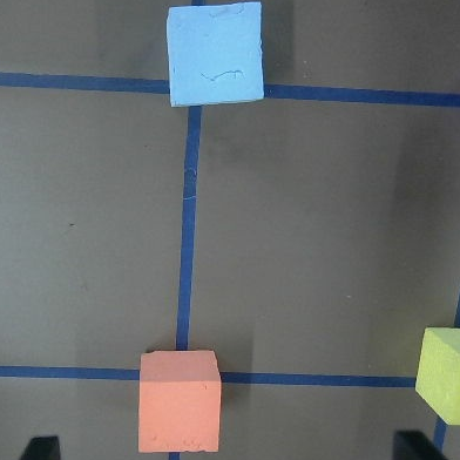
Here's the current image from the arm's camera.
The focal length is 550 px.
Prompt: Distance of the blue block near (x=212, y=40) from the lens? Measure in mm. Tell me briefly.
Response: In camera coordinates, the blue block near (x=212, y=40) has a depth of 353 mm.

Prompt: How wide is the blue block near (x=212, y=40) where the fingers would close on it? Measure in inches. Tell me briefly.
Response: A gripper closing on the blue block near (x=212, y=40) needs an opening of about 2.3 in.

